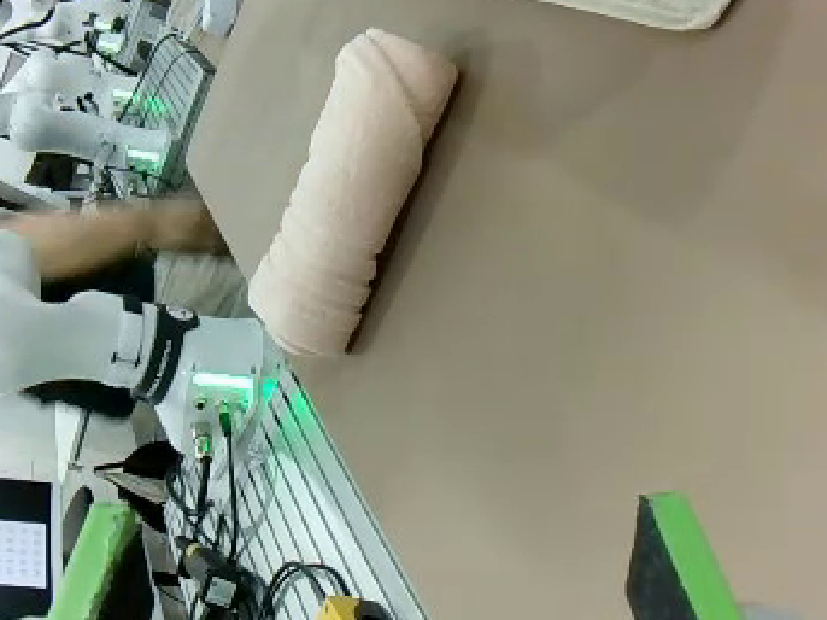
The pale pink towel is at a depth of 552 millimetres.
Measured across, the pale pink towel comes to 66 millimetres.
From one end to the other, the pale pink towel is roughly 211 millimetres.
